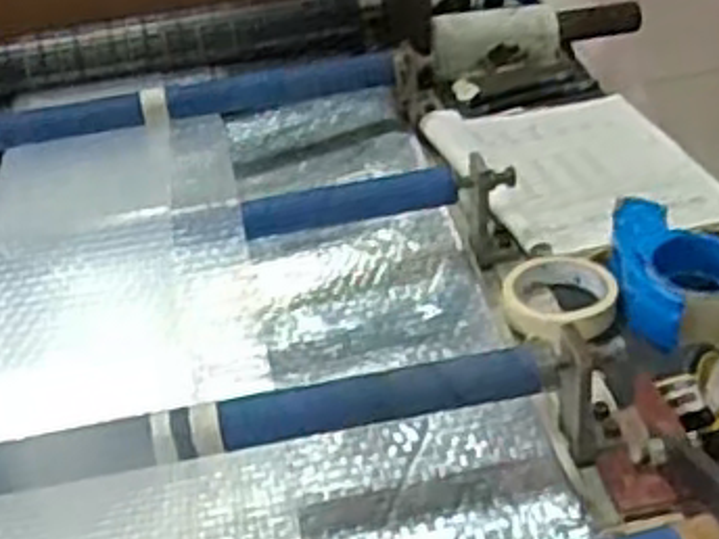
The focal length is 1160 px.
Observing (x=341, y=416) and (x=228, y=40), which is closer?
(x=341, y=416)

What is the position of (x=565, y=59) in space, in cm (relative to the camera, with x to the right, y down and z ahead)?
(23.8, -24.3, 135.7)

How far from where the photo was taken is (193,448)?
2.578 ft

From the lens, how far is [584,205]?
3.658ft

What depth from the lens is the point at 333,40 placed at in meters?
1.34

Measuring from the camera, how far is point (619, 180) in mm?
1145

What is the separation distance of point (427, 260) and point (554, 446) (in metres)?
0.26

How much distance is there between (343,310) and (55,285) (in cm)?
24.9

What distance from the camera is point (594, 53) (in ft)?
7.56

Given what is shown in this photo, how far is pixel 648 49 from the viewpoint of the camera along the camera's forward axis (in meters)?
2.57

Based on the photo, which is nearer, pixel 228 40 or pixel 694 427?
pixel 694 427

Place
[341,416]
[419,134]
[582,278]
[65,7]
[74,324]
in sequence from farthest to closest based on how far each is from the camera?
[65,7], [419,134], [582,278], [74,324], [341,416]

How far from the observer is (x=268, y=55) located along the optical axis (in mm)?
1337

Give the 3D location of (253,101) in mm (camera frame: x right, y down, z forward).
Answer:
(-122, -194, 1340)

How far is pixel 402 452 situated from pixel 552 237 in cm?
30.5

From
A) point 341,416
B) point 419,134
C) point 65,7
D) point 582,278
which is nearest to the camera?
point 341,416

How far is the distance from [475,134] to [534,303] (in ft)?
0.90

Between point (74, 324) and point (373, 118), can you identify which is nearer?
point (74, 324)

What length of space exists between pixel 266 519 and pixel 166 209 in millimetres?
312

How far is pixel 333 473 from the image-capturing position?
2.805ft

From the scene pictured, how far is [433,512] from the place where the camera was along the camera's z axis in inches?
32.33

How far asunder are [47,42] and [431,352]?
62.4 cm

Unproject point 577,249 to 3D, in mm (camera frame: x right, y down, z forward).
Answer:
(195, -18, 1045)
